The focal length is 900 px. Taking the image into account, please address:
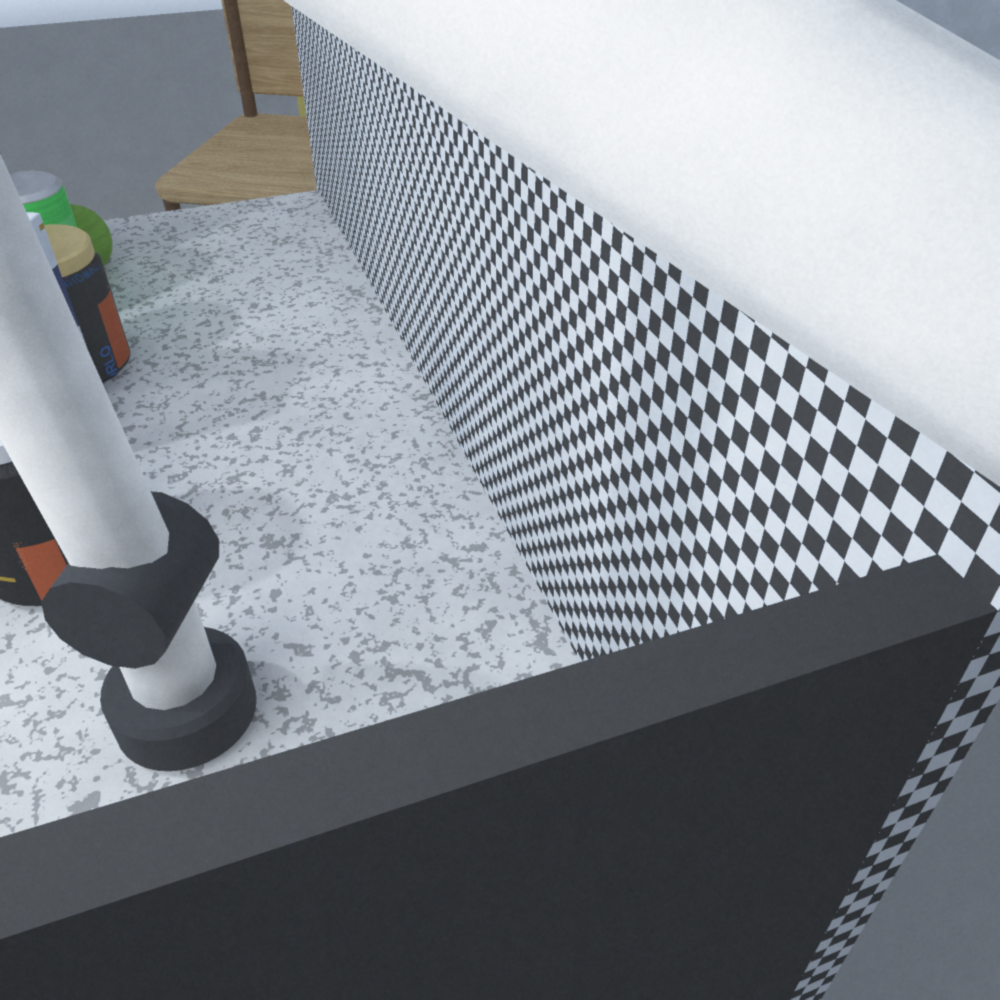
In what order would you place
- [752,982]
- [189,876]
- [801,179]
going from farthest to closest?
[752,982]
[189,876]
[801,179]

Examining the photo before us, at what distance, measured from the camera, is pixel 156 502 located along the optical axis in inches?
16.43

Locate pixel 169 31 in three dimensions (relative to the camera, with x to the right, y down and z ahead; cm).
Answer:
(-155.1, -219.9, 421.0)

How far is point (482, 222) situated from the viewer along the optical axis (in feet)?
1.637

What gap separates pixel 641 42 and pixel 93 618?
35.9cm

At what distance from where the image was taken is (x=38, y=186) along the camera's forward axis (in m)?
0.736

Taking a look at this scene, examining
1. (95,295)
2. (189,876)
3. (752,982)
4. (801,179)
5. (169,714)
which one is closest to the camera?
(801,179)

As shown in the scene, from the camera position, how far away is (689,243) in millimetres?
124

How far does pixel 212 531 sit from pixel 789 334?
357 mm

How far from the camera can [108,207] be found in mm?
2676

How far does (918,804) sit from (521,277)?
30.3 cm

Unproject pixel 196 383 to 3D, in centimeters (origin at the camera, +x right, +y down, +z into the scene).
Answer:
(-24.9, -9.5, 73.5)

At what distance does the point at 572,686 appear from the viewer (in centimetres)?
19.2

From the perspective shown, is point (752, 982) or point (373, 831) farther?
point (752, 982)

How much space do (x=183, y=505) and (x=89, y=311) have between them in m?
0.352

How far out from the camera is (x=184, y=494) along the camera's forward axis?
629mm

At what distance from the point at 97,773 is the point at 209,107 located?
3446mm

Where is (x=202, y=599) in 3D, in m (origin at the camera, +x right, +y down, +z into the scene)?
(-0.184, 0.061, 0.554)

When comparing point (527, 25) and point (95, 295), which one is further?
point (95, 295)

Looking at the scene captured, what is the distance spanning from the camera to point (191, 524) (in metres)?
0.421

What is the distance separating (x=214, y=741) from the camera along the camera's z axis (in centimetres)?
45.7

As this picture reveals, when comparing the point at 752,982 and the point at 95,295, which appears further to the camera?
the point at 95,295

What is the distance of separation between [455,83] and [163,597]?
1.035 ft
